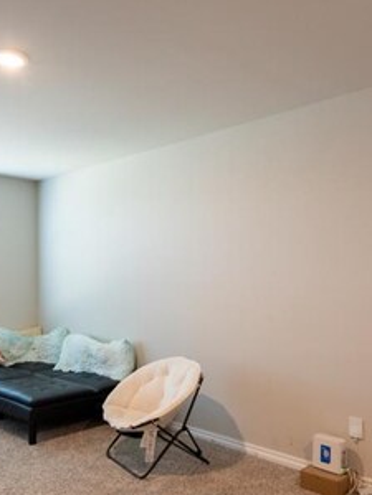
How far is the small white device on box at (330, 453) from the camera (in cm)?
307.8
